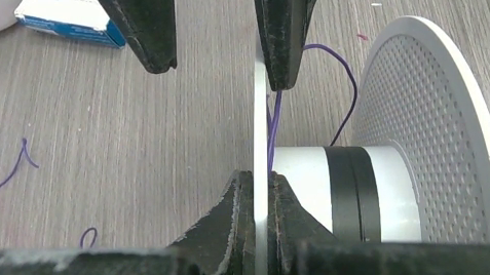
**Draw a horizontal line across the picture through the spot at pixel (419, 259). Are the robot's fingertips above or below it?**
above

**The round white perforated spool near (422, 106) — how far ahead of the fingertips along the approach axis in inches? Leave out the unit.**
0.8

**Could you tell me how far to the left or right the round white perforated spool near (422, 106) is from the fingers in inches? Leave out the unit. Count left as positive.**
-2.4

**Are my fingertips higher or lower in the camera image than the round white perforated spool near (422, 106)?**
lower

